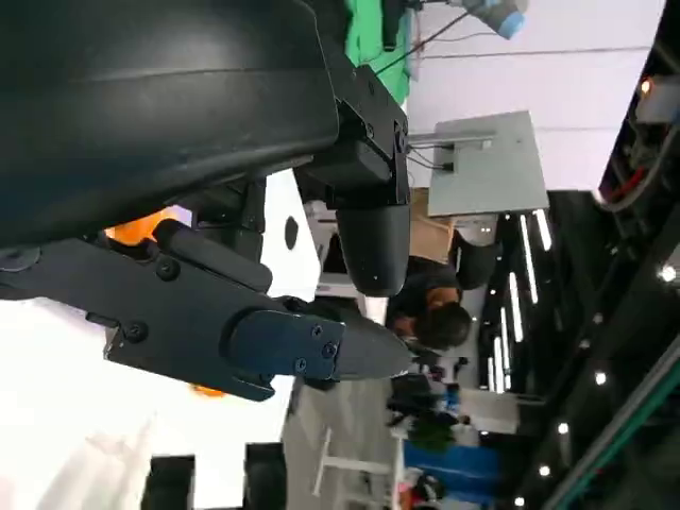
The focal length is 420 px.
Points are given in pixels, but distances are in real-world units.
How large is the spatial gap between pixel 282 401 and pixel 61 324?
47.8cm

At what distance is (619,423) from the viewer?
10.705 ft

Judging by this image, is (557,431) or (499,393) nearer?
(557,431)

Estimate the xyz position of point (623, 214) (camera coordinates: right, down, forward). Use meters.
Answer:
(2.582, -0.397, 3.856)

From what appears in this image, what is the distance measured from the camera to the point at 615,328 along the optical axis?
365.1 cm

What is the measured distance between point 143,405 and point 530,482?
20.478 feet

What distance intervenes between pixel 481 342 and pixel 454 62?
4.606 metres

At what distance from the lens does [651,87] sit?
303.6cm

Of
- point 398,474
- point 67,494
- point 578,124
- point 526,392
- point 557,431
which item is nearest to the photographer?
point 67,494

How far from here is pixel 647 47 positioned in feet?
5.792

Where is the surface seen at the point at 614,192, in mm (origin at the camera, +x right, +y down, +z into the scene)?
(2634, -627, 4058)

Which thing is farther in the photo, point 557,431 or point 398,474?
point 557,431

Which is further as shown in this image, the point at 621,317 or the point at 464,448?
the point at 464,448

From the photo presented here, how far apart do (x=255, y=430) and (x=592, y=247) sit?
4.608 m

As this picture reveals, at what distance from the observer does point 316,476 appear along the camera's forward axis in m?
3.124

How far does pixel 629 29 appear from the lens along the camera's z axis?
1.733 metres

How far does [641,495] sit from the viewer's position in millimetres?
3367

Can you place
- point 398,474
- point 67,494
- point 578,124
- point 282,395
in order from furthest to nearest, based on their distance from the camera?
point 398,474 → point 578,124 → point 282,395 → point 67,494

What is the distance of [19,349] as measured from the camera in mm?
249

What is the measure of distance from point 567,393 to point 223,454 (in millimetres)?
5381

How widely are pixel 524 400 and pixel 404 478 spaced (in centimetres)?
267.6

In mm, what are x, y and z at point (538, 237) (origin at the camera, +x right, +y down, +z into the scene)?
(2553, -254, 5532)

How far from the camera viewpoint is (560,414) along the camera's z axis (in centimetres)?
472.5
